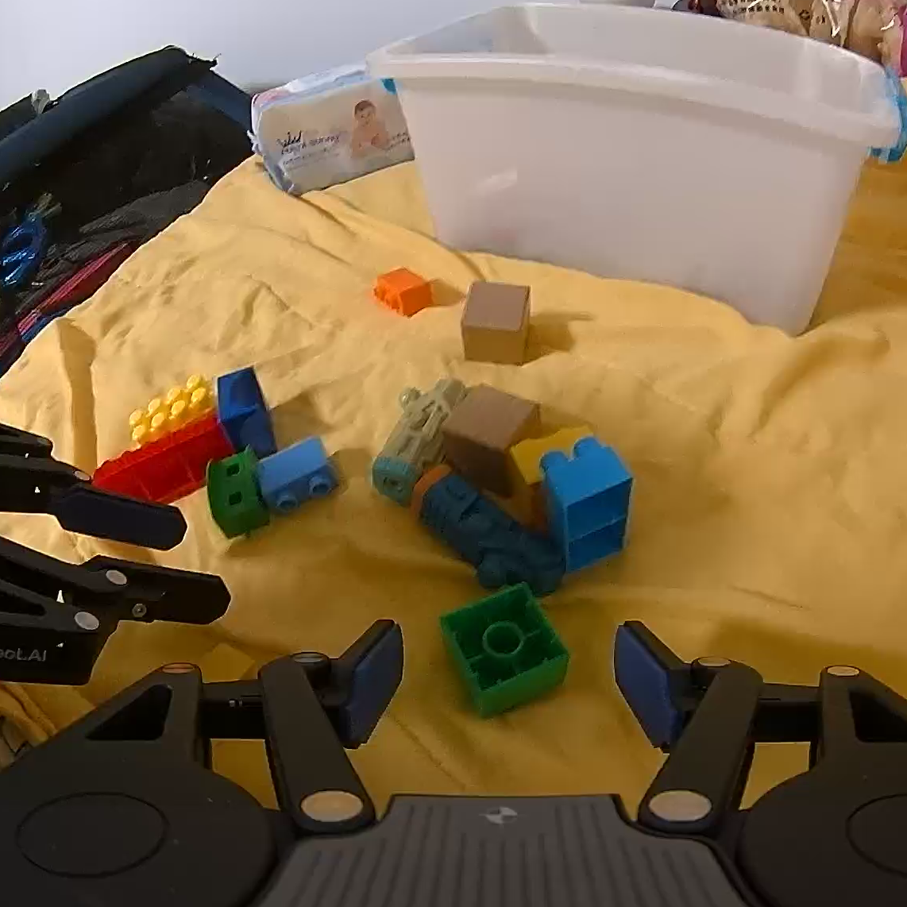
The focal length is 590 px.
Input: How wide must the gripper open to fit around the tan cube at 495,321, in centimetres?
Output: The physical width of the tan cube at 495,321 comes out to 3.1 centimetres.
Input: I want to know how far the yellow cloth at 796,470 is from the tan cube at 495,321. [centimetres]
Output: From the yellow cloth at 796,470 to the tan cube at 495,321 it is 14.7 centimetres.
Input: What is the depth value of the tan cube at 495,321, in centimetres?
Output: Along the camera's viewing axis, the tan cube at 495,321 is 26.1 centimetres out.
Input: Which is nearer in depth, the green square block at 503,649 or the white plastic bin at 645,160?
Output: For the green square block at 503,649 versus the white plastic bin at 645,160, closer to the camera is the green square block.
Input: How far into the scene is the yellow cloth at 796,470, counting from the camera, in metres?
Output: In camera coordinates, the yellow cloth at 796,470 has a depth of 0.225 metres.
